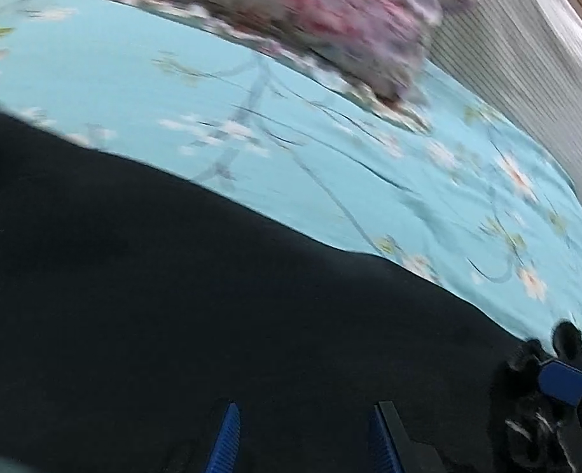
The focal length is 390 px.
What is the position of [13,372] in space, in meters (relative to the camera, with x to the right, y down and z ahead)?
(-0.099, 0.042, 0.107)

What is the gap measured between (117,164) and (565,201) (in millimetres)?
765

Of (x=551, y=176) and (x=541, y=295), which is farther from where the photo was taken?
(x=551, y=176)

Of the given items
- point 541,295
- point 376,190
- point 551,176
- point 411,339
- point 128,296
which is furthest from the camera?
point 551,176

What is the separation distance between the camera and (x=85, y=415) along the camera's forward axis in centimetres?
11.6

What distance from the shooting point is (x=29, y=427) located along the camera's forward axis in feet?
0.330

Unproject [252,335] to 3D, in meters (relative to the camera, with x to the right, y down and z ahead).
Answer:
(-0.018, 0.045, 0.176)

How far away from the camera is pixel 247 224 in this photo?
7.83 inches

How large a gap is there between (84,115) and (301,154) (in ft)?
0.547

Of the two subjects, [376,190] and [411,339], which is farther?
[376,190]

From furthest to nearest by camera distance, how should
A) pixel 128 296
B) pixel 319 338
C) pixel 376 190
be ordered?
1. pixel 376 190
2. pixel 319 338
3. pixel 128 296

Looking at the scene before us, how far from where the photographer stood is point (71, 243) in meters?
0.145

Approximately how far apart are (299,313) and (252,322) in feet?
0.090

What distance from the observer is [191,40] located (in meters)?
0.340

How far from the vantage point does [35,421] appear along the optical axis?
4.05 inches

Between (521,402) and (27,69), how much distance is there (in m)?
0.415

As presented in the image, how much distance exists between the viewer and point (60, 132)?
20.3 cm

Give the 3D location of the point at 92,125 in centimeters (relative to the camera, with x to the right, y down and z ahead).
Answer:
(-12.3, -7.4, 21.9)

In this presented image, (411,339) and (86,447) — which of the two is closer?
(86,447)

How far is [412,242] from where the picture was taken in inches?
12.72

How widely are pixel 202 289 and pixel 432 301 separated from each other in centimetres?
15.1

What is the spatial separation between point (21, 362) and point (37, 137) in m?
0.099

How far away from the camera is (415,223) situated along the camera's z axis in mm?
347
